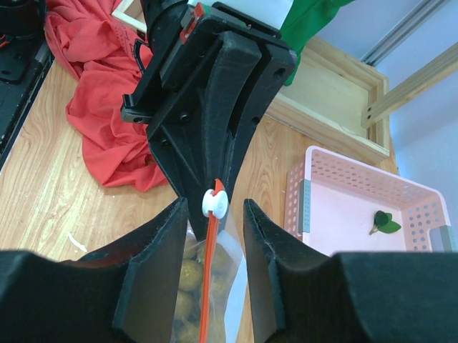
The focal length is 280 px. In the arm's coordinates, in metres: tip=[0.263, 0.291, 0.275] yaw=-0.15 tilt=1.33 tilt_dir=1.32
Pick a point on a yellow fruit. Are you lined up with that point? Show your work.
Yellow fruit: pixel (183, 307)
Going straight down, the gripper lands at: (212, 208)
Gap right in the picture ≈ 0.006 m (measured parallel to the ground, though from here the point appears left of the landing spot)
Gap up in the picture ≈ -0.051 m
Picture right, in the arm's axes = (cos(yaw), sin(yaw)) = (cos(-0.15), sin(-0.15)) = (0.989, -0.149)
Picture up, in the arm's axes = (-sin(yaw), cos(yaw)) = (0.149, 0.989)
Move = gap right · picture right + gap up · picture up = 0.006 · (0.989, -0.149) + (-0.051) · (0.149, 0.989) = (-0.002, -0.051) m
Goal = tip + move = (0.263, 0.291) + (-0.002, -0.051) = (0.261, 0.240) m
Length of the move = √((-0.002)² + (-0.051)²) = 0.051 m
Lined up (within 0.02 m)? 0.051 ≥ 0.02, so no
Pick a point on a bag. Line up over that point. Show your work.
Bag: pixel (212, 319)
Going straight down, the gripper lands at: (212, 208)
Gap right in the picture ≈ 0.017 m
Gap up in the picture ≈ -0.057 m
Picture right, in the arm's axes = (cos(yaw), sin(yaw)) = (cos(-0.15), sin(-0.15)) = (0.989, -0.149)
Picture up, in the arm's axes = (-sin(yaw), cos(yaw)) = (0.149, 0.989)
Move = gap right · picture right + gap up · picture up = 0.017 · (0.989, -0.149) + (-0.057) · (0.149, 0.989) = (0.008, -0.059) m
Goal = tip + move = (0.263, 0.291) + (0.008, -0.059) = (0.271, 0.232) m
Length of the move = √(0.008² + (-0.059)²) = 0.060 m
Lined up already (within 0.02 m)? 0.060 ≥ 0.02, so no
